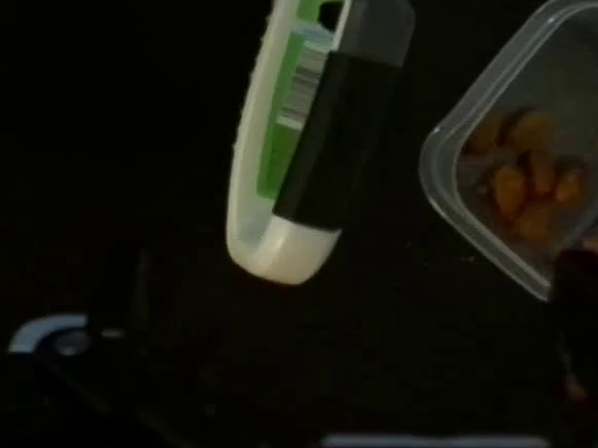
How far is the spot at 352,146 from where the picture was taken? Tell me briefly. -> Depth: 20.2 cm.
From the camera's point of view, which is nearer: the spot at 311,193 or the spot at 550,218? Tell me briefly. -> The spot at 311,193 is closest.
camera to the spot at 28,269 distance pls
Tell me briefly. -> Around 25.0 cm.
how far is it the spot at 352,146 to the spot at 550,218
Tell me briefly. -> Around 12.3 cm.
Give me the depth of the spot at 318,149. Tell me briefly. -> It's roughly 20.1 cm from the lens.
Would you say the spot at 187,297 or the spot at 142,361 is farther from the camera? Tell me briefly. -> Looks like the spot at 187,297.
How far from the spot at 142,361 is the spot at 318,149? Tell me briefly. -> Around 10.6 cm, point to point.
